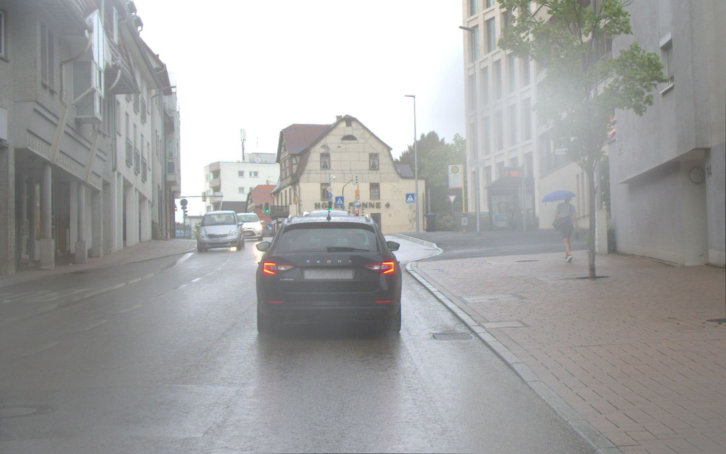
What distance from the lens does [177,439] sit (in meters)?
8.79

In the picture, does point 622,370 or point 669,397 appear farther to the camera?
point 622,370

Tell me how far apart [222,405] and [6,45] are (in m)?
25.4

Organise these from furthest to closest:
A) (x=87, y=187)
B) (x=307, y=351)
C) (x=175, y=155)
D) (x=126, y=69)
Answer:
1. (x=175, y=155)
2. (x=87, y=187)
3. (x=126, y=69)
4. (x=307, y=351)

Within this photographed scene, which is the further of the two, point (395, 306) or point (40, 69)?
point (40, 69)

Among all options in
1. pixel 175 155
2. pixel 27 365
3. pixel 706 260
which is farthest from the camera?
pixel 175 155

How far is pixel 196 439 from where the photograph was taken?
8799mm

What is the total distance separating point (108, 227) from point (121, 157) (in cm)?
330

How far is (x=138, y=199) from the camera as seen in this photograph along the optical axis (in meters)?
56.2

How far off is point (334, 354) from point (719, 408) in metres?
5.23

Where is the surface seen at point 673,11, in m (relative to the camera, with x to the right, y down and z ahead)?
(6.92, -4.65, 28.69)

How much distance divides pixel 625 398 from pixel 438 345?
15.1 ft

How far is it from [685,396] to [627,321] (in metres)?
6.14

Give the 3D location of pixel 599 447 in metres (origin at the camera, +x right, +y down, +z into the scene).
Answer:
(1.55, 1.45, 8.42)

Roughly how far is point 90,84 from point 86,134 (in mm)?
2244

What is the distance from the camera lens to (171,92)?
65537mm

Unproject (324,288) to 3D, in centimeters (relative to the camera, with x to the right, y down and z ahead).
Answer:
(-41, 75, 1479)

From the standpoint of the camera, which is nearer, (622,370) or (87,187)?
(622,370)

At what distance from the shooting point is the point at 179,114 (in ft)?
250

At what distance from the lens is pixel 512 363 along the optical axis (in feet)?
43.1

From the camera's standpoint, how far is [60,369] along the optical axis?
42.8 feet

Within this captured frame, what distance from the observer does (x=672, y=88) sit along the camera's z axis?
29.0 metres

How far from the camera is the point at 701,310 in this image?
18017mm
